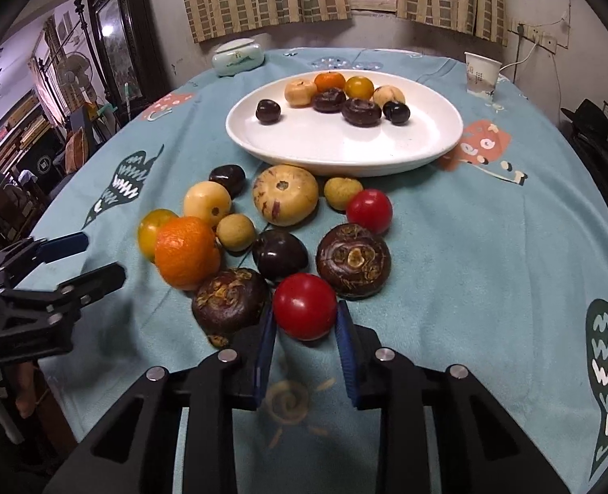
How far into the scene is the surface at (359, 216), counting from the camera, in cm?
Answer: 14.8 cm from the camera.
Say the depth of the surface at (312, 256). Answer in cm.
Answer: 15.9 cm from the camera.
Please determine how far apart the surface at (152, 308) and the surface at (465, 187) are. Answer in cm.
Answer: Around 26.0 cm.
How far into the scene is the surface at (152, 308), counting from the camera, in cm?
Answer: Its depth is about 14.8 cm.
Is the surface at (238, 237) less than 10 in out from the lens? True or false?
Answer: True
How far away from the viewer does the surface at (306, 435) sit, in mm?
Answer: I'd say 96 mm.
